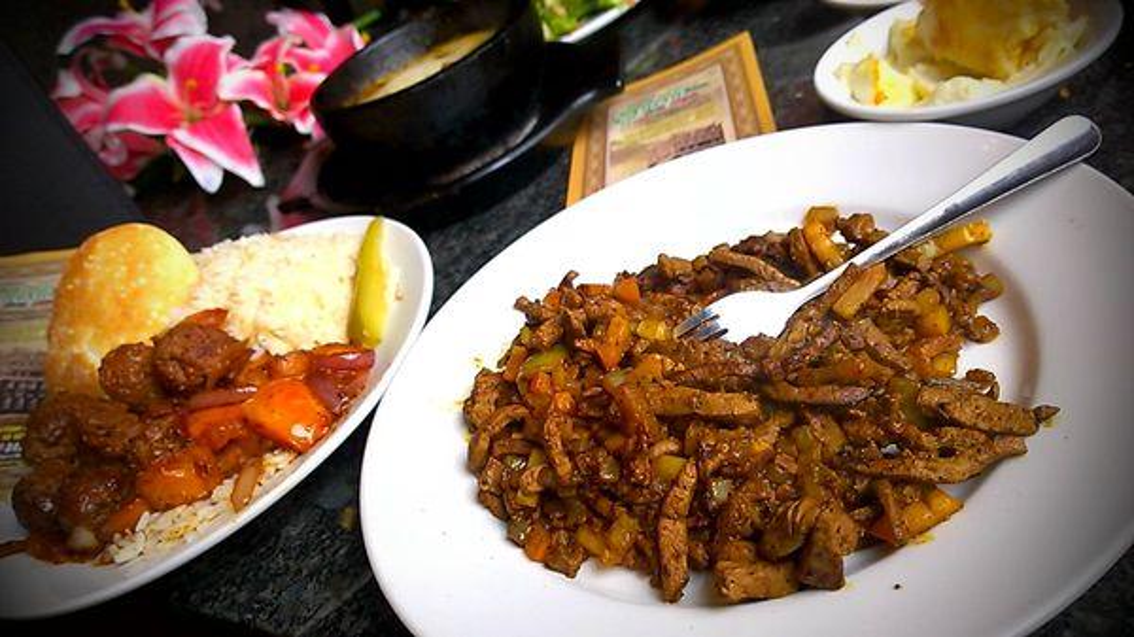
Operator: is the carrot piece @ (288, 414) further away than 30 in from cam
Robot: No
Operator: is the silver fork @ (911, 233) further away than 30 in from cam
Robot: No
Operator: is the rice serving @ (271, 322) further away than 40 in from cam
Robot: No
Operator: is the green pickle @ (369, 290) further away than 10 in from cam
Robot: Yes
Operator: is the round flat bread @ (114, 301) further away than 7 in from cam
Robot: Yes
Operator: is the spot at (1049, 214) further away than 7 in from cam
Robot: Yes
